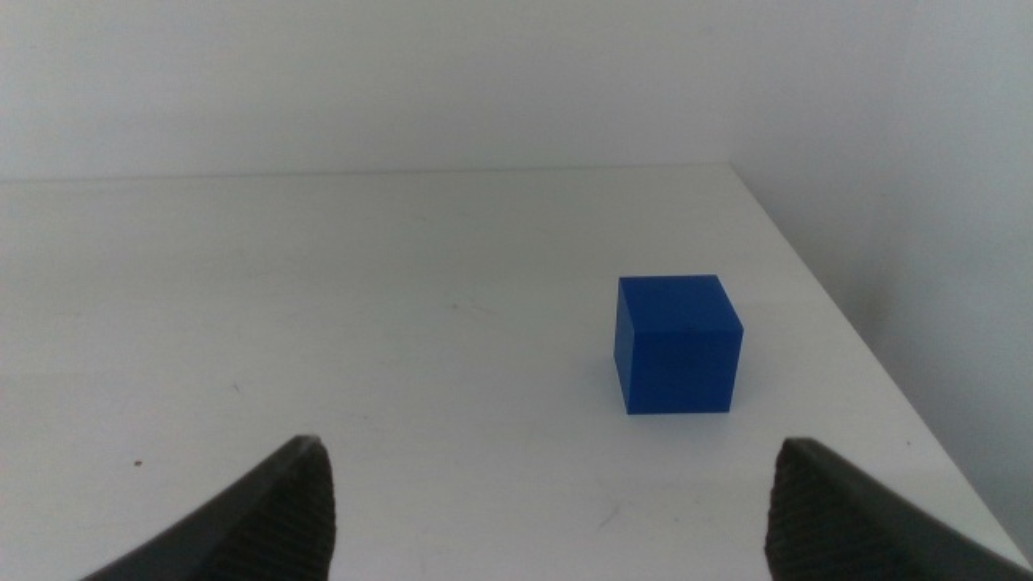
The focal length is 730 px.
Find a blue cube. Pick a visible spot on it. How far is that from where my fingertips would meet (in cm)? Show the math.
Where the fingertips would meet: pixel (557, 483), depth ~ 11.9 cm
Blue cube: pixel (677, 344), depth ~ 34.2 cm
Ahead = object depth - fingertip depth = 34.2 - 11.9 = 22.3 cm
Right of the fingertips ~ 6.8 cm
Down from the fingertips ~ -0.6 cm
Straight-line distance = sqrt(ahead**2 + right**2 + down**2) = sqrt(22.3**2 + 6.8**2 + (-0.6)**2) = 23.3 cm
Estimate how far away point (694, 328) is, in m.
0.34
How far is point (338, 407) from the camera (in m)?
0.37
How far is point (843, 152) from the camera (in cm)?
64.5
